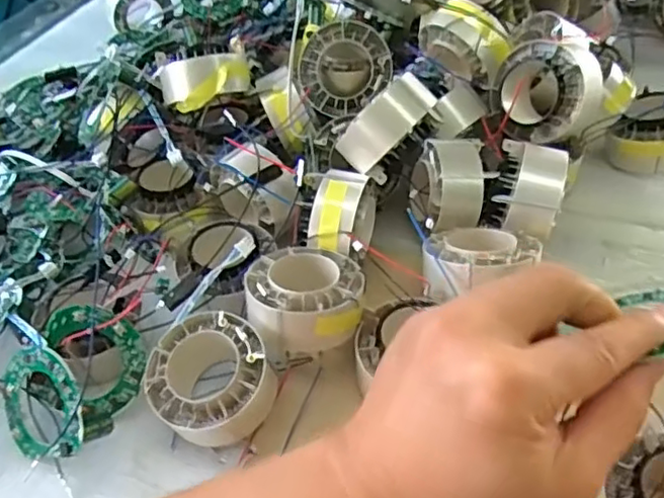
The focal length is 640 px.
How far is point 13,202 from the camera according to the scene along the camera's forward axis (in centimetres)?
47.0

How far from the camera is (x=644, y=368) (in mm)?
251

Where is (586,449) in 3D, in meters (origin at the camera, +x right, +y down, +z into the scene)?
(0.091, 0.072, 0.236)

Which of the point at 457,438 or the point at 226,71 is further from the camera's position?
the point at 226,71

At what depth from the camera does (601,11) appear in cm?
57.7

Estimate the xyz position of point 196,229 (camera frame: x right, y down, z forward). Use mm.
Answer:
(-88, -13, 410)

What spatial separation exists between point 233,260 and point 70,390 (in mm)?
115

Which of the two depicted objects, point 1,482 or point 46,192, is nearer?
point 1,482

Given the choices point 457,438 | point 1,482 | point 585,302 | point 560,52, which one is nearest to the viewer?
point 457,438

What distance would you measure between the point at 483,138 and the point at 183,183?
211 mm

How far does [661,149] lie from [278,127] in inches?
10.71

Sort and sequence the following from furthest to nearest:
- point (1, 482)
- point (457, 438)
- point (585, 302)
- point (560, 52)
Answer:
point (560, 52) > point (1, 482) > point (585, 302) > point (457, 438)

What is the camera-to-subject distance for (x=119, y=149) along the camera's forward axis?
47.3cm

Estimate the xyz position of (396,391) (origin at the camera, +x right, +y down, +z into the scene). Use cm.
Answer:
(2.4, 5.5, 24.8)

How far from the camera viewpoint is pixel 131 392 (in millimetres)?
358

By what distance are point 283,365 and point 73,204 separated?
0.192 m

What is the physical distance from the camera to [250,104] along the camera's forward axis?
1.562 feet

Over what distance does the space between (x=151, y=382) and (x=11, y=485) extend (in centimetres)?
9.5

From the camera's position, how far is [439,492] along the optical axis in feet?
0.741

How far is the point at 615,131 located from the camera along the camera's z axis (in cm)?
49.5

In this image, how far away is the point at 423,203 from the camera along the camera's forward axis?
0.414m

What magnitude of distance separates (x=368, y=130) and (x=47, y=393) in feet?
0.801

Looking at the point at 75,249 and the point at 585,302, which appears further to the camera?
the point at 75,249
